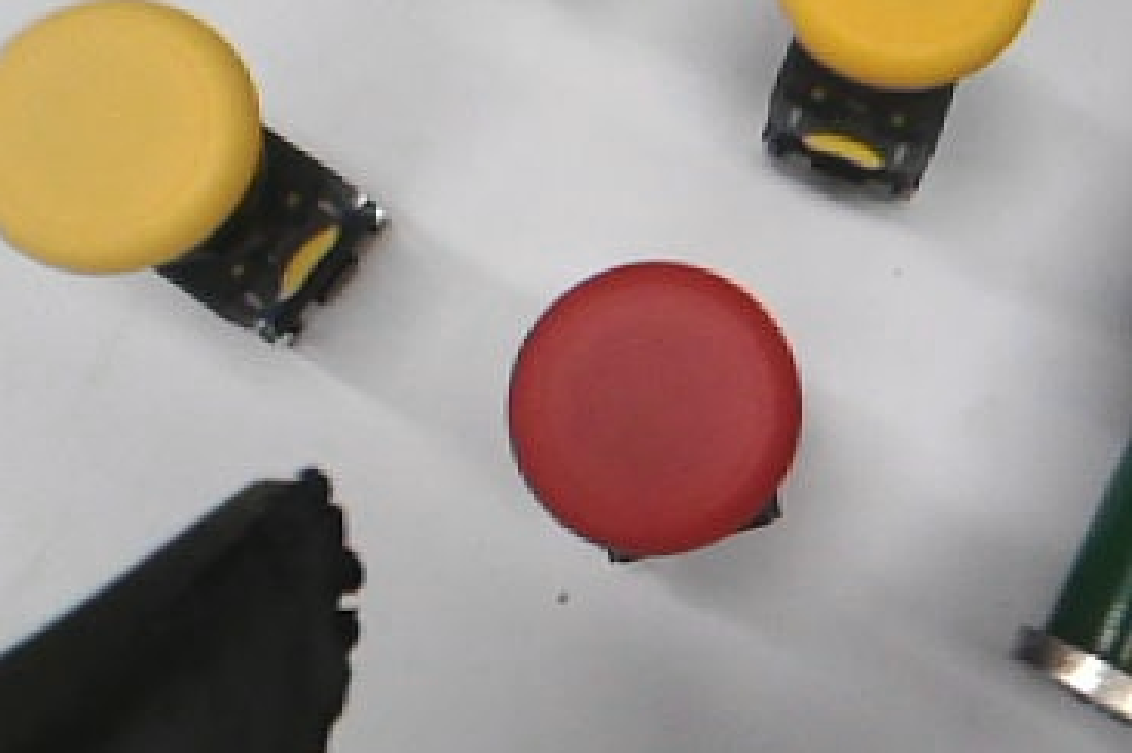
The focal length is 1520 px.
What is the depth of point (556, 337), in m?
0.199
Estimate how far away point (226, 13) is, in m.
0.285
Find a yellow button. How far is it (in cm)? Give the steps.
Position in the image: (112, 121)
Edges: (112, 1), (112, 270)
Size in the image = 270 - 1 = 269 px
True size ~ 3.7 cm
Distance from the camera = focal length * true size / size in the image = 1520 * 3.7 / 269 = 20.9 cm
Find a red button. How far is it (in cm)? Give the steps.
Position in the image: (652, 411)
Edges: (510, 408), (800, 408)
Size in the image = 800 - 510 = 290 px
True size ~ 3.8 cm
Distance from the camera = focal length * true size / size in the image = 1520 * 3.8 / 290 = 19.9 cm
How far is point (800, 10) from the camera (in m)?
0.211
